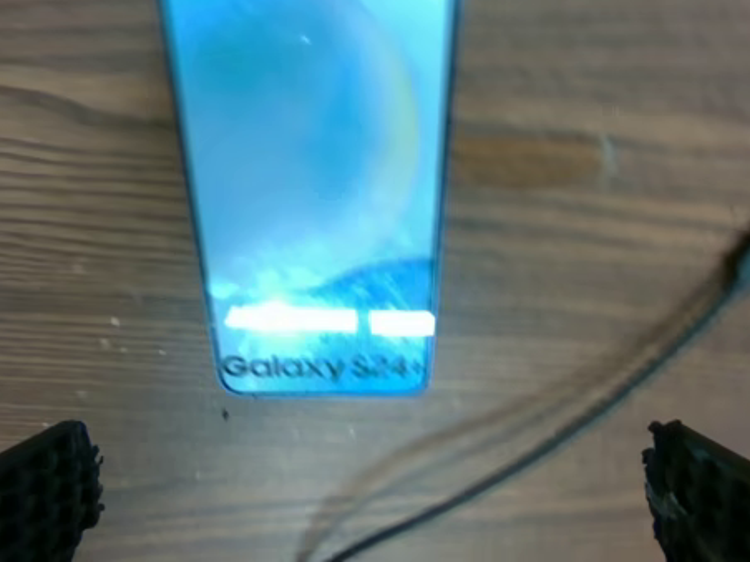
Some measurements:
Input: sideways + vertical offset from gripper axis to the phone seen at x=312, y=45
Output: left: 11 millimetres, up: 62 millimetres
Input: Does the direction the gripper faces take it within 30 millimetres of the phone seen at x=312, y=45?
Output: no
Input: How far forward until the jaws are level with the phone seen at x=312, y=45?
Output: 78 millimetres
